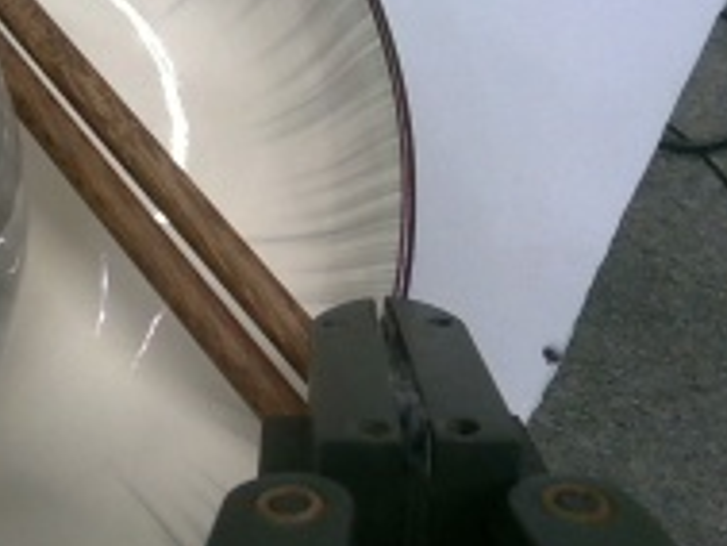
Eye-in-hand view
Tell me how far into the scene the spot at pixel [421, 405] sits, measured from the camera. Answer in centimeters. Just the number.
8.6
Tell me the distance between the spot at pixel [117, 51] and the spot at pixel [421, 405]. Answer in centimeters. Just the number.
9.9
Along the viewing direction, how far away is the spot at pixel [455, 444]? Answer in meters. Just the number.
0.077
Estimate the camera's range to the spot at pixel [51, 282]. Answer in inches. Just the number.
5.6
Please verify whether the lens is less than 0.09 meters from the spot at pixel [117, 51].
no
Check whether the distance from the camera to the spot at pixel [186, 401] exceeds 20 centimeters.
no
